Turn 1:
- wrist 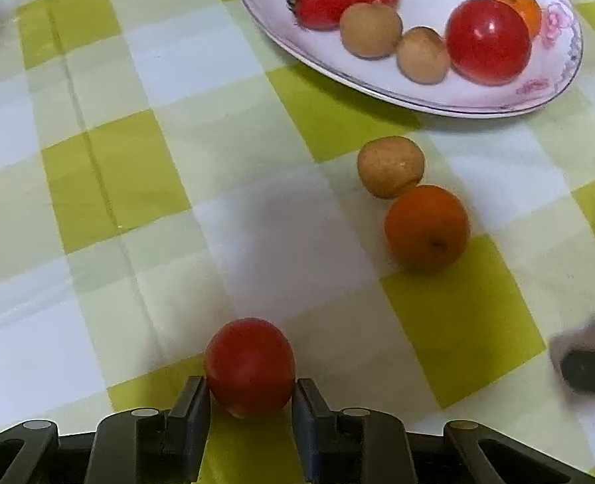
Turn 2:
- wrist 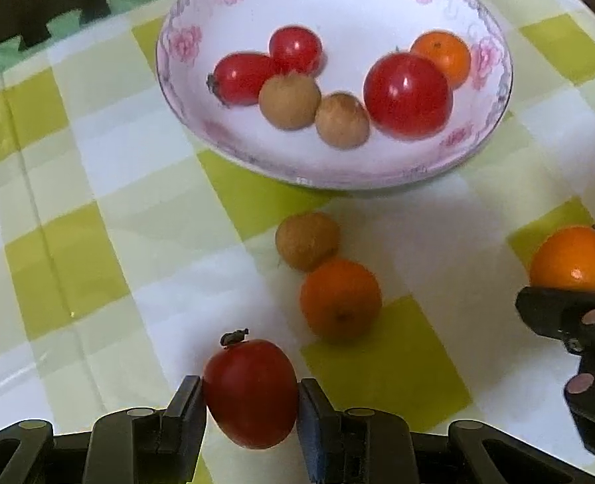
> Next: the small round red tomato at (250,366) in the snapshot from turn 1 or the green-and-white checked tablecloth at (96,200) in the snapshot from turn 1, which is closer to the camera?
the small round red tomato
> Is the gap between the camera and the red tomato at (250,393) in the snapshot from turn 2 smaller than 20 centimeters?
yes
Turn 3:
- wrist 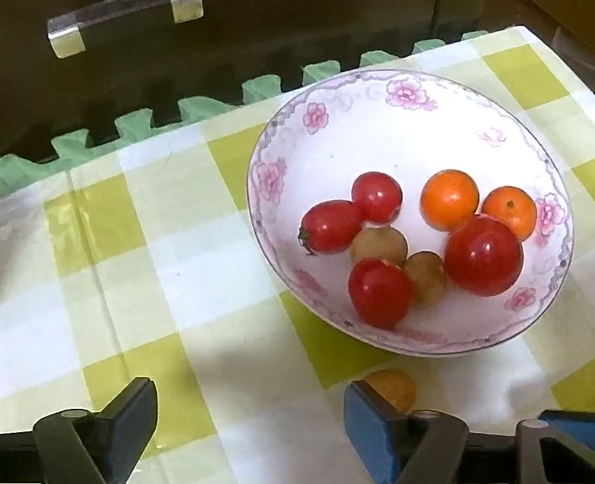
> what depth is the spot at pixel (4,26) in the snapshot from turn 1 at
about 23.6 centimeters
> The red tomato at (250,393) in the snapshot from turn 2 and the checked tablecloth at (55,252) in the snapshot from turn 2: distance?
about 14.4 centimeters
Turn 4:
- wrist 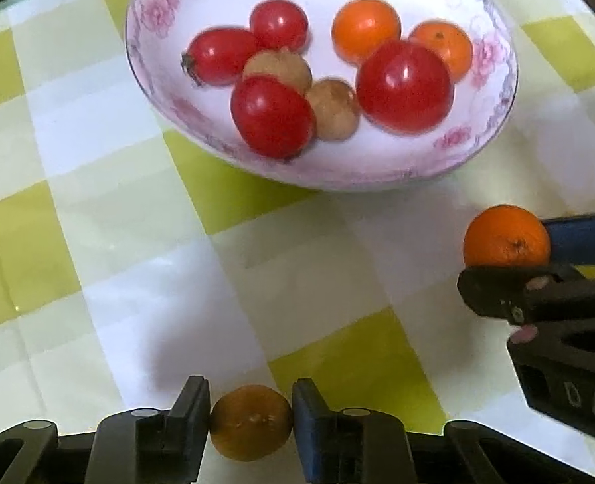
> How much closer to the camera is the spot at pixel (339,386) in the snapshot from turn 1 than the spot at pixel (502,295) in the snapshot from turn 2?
4.1 centimeters
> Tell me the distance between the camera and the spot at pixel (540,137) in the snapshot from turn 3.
about 32.8 centimeters
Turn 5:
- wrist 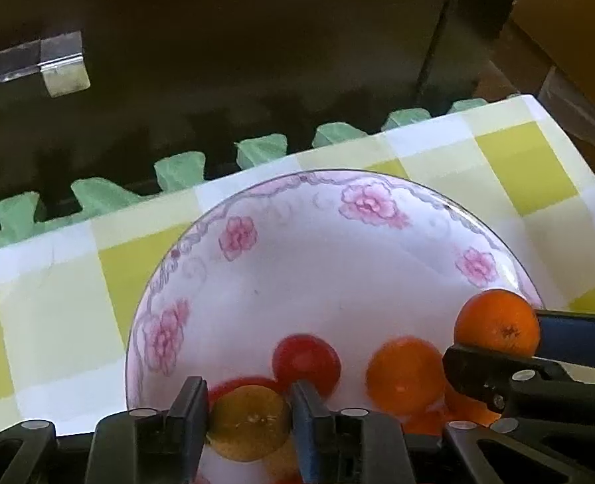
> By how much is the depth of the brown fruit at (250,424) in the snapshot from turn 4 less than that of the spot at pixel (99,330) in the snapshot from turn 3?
11.2 centimeters
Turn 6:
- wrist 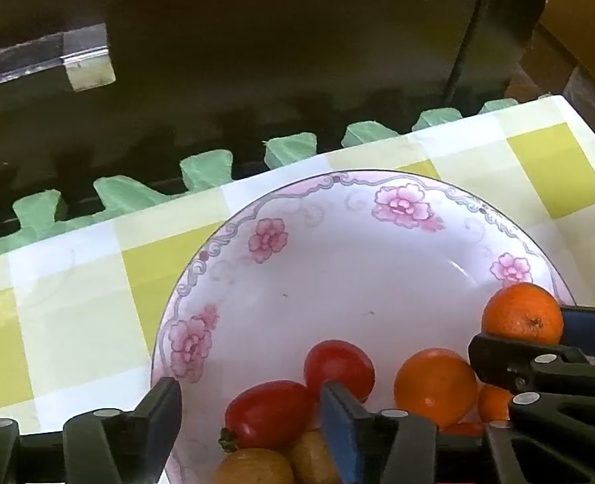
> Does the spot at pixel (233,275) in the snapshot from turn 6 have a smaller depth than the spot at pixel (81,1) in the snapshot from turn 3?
yes
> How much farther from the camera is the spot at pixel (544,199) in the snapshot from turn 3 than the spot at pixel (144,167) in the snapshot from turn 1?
6.5 centimeters
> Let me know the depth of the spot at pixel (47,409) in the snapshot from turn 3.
about 22.4 centimeters
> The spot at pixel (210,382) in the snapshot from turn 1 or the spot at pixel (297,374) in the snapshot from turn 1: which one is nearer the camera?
the spot at pixel (210,382) in the snapshot from turn 1
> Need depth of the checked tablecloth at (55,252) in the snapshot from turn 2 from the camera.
about 22.6 centimeters
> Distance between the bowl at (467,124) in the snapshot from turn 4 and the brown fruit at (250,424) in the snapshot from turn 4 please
about 15.6 centimeters
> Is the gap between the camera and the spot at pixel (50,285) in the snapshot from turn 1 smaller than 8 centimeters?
no
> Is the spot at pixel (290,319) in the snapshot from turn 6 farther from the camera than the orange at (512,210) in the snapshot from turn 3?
no
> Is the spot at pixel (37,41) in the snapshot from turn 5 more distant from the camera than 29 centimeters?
no
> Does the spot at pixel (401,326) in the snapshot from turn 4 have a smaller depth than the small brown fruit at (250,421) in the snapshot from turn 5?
no
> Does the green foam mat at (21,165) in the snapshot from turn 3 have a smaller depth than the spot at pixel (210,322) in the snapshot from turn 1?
no
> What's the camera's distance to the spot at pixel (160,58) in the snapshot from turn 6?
about 20.2 centimeters
